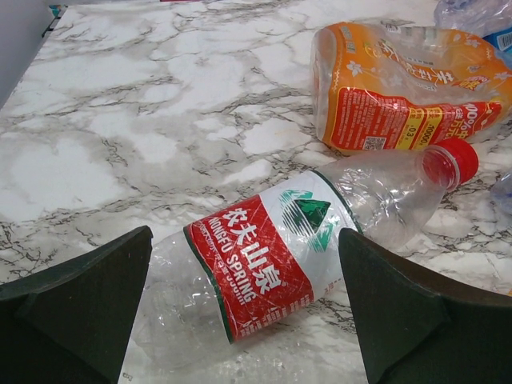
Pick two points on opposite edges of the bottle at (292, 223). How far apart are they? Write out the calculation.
Physical size ≈ 6.3 cm
Edge pixels: (274, 186), (327, 290)
Size in the image = √((327 - 274)² + (290 - 186)²) = 117 px
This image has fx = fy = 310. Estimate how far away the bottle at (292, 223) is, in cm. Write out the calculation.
Depth = focal length × physical size / size in the image = 310 × 6.3 / 117 = 16.7 cm
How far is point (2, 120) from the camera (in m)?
0.295
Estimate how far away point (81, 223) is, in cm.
23.1
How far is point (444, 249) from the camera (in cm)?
21.1
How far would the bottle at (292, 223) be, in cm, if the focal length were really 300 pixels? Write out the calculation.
Depth = focal length × physical size / size in the image = 300 × 6.3 / 117 = 16.2 cm
